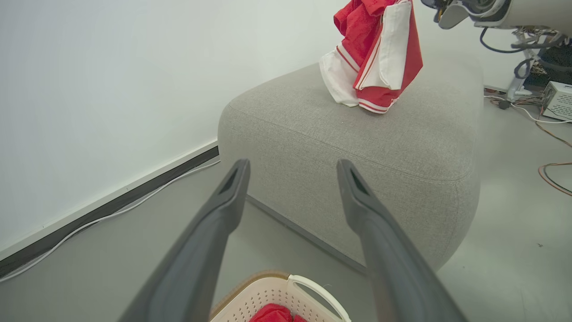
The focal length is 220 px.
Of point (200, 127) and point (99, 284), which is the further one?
point (200, 127)

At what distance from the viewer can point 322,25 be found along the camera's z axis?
1029mm

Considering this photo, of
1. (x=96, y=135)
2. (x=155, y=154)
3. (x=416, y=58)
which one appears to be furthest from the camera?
(x=155, y=154)

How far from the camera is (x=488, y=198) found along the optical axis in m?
0.664

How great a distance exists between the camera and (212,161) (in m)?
0.808

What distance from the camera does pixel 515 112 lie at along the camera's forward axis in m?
1.195

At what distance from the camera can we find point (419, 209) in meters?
0.305

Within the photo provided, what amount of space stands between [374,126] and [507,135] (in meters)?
1.087

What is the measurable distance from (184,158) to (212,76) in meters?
0.290

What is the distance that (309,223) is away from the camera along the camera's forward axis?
44.0 centimetres

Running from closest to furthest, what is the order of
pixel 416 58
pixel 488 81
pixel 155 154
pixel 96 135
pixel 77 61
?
pixel 416 58, pixel 77 61, pixel 96 135, pixel 155 154, pixel 488 81

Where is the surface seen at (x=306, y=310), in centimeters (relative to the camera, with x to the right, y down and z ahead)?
(3.4, 26.2, 35.6)

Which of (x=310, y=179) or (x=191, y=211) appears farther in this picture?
(x=191, y=211)

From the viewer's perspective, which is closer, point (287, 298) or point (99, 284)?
point (287, 298)

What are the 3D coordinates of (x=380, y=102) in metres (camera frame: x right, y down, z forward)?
(0.165, -0.091, 0.377)

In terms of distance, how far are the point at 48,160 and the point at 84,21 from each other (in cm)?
31.6

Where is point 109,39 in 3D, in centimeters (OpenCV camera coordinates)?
(-39.7, -25.8, 46.5)

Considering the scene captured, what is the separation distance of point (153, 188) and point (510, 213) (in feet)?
3.625

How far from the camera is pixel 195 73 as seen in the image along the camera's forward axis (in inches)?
25.89

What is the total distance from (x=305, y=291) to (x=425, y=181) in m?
0.252

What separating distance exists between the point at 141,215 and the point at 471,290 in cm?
84.1

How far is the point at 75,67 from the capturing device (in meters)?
0.437

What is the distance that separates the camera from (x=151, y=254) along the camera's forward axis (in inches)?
20.30
